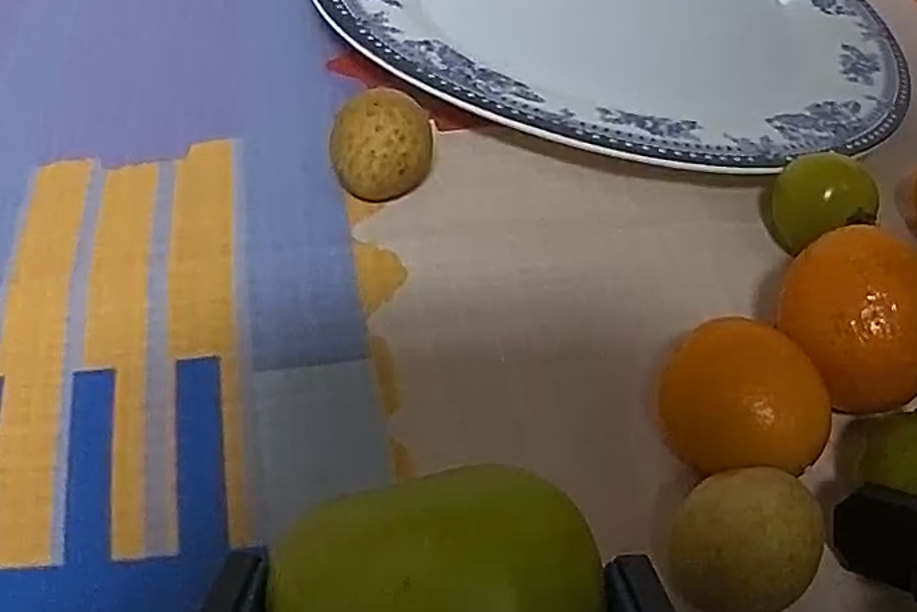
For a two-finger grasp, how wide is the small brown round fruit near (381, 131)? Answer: The small brown round fruit near (381, 131) has a width of 2.5 cm.
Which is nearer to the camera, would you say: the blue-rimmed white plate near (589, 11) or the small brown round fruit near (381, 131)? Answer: Comparing how far the blue-rimmed white plate near (589, 11) and the small brown round fruit near (381, 131) are from the camera, the nearer is the small brown round fruit.
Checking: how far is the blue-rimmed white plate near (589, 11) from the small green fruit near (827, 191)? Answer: From the blue-rimmed white plate near (589, 11) to the small green fruit near (827, 191) it is 12.3 cm.
